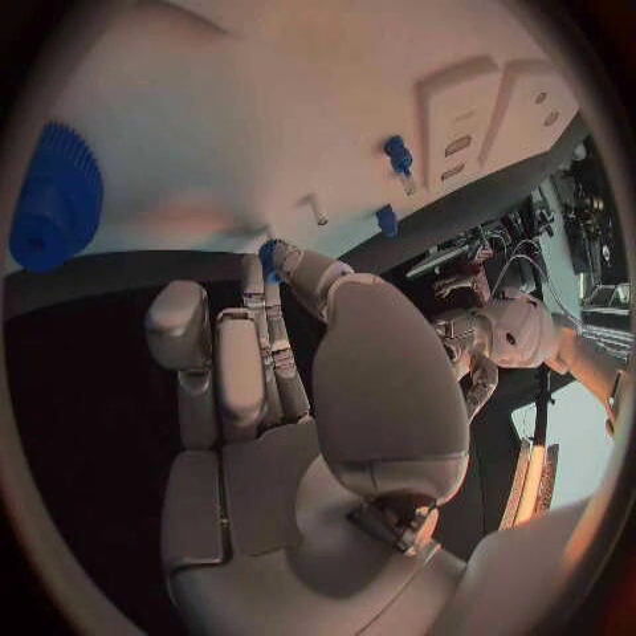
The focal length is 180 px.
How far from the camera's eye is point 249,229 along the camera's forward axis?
0.133 m

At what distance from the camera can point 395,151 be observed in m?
0.087

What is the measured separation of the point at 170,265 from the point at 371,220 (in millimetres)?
215

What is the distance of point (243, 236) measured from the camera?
13.7cm

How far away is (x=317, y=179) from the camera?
10.8 centimetres

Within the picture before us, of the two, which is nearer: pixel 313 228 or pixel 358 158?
pixel 358 158

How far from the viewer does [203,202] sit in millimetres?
86

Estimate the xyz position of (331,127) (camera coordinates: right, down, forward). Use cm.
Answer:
(1.0, -7.8, 7.2)

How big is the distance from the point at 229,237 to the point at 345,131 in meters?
0.104

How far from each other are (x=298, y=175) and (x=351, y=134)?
0.125 ft

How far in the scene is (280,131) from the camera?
0.067 meters

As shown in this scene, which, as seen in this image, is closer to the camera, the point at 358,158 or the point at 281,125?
the point at 281,125

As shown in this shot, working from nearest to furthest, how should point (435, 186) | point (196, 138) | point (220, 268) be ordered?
1. point (196, 138)
2. point (435, 186)
3. point (220, 268)

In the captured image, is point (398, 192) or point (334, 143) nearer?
point (334, 143)

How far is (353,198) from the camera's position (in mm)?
141

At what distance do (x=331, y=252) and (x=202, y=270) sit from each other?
17.1 cm

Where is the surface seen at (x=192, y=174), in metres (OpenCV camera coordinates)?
(-0.059, -0.057, 0.066)

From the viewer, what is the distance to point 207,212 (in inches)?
3.72

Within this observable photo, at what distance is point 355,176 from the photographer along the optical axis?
115mm

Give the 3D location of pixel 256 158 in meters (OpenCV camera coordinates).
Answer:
(-0.029, -0.066, 0.076)

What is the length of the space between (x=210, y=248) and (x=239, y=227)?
31mm

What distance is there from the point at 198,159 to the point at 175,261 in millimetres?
99

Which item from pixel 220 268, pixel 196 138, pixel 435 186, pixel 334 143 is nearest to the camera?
pixel 196 138
